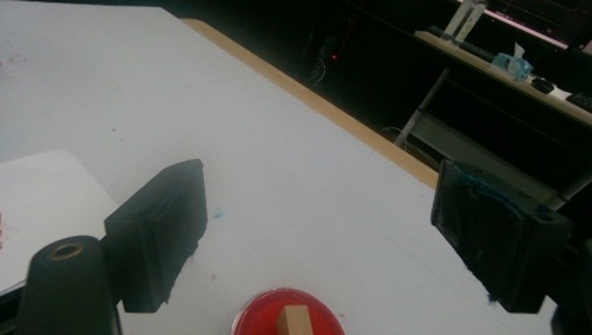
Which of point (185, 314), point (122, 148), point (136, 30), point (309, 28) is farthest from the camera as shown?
point (309, 28)

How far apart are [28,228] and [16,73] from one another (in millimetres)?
210

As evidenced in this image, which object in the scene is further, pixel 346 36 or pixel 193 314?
pixel 346 36

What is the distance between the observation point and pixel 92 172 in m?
0.253

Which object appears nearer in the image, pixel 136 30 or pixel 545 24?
pixel 136 30

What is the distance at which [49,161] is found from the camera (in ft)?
0.810

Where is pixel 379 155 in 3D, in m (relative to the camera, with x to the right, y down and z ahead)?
(0.122, -0.018, 0.440)

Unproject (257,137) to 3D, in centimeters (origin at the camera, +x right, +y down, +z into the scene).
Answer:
(-4.5, -3.8, 37.2)

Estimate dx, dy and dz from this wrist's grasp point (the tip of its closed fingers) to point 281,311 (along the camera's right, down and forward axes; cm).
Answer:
(-1.7, 8.0, 7.3)

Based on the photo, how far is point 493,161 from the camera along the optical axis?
145.5cm

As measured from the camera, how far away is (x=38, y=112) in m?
0.284

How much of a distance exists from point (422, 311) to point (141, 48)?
49.0 centimetres

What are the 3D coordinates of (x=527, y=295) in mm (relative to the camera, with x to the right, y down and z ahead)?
(52, 29, 68)

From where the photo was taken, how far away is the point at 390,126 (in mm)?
1793

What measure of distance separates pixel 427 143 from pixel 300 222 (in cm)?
152.1

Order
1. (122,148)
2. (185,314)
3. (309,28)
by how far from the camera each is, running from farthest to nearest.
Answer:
(309,28), (122,148), (185,314)

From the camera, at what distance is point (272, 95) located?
47.3cm

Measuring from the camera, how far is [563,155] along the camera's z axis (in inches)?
50.39

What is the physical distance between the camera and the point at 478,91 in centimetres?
139.3

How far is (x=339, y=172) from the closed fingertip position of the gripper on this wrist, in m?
0.268

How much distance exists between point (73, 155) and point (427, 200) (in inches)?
15.49

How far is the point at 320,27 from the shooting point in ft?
5.672

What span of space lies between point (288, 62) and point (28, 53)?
5.192 feet

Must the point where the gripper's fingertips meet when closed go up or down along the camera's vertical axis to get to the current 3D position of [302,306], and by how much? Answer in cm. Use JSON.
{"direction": "down", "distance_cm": 7.6}

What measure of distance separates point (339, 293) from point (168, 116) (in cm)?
26.1

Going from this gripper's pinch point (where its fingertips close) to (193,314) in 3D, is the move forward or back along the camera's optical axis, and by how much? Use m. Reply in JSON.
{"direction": "forward", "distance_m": 0.083}

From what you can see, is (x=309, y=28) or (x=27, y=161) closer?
(x=27, y=161)
